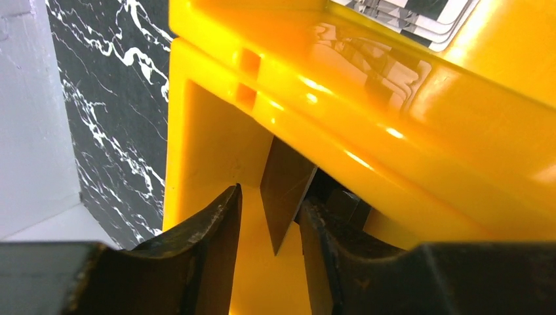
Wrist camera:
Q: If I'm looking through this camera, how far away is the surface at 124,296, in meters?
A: Close to 0.041 meters.
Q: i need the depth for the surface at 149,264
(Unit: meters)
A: Estimated at 0.043 meters.
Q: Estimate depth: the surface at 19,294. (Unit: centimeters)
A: It's roughly 3.0 centimeters from the lens.
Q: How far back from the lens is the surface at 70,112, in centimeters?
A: It's roughly 40.9 centimeters from the lens.
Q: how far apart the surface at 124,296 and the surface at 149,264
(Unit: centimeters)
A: Around 0.5 centimeters.
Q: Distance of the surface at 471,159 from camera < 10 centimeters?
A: Yes.
